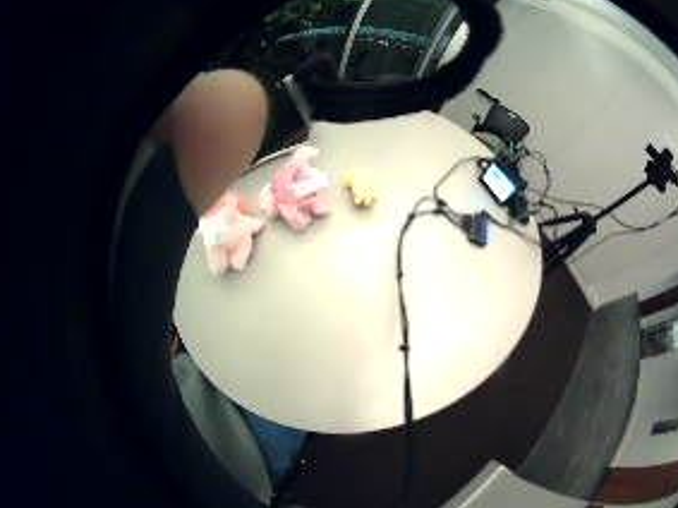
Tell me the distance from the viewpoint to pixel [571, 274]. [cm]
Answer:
~89.1cm
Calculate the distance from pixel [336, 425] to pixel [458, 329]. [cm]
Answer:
~26.8cm
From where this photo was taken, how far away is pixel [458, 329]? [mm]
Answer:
~280mm
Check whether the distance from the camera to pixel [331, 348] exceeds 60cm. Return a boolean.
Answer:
false
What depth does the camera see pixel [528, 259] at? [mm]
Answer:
~319mm
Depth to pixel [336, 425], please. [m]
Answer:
~0.234m
